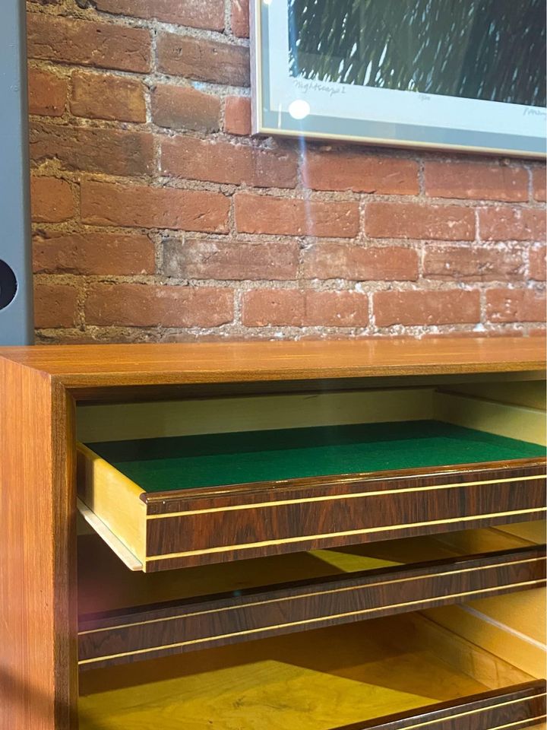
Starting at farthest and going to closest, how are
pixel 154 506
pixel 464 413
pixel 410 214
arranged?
pixel 410 214, pixel 464 413, pixel 154 506

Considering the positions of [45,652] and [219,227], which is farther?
[219,227]

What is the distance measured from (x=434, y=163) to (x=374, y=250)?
21 centimetres

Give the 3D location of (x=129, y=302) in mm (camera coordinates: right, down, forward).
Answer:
(-234, -102, 1139)

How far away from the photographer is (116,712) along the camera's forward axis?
831 millimetres

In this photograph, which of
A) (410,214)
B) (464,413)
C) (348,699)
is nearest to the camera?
(348,699)

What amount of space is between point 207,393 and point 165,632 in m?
0.48

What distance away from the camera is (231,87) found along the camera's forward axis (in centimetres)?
118

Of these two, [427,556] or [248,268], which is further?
[248,268]

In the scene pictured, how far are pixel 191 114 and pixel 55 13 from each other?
0.25 m

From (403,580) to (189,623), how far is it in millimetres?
238

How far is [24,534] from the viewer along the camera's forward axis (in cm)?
69

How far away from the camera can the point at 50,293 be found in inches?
42.9

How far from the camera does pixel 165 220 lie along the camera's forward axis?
115 cm

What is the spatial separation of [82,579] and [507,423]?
24.6 inches

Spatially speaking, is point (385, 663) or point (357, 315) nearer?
point (385, 663)

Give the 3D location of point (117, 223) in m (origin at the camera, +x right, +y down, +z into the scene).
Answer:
(-0.25, -0.23, 1.12)

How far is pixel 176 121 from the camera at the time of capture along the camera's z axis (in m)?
1.15

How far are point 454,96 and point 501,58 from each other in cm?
14

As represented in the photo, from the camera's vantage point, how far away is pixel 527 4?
54.1 inches

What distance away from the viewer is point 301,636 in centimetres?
101

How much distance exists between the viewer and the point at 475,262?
1.39 meters

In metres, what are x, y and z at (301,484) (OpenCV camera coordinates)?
(0.03, 0.11, 0.65)
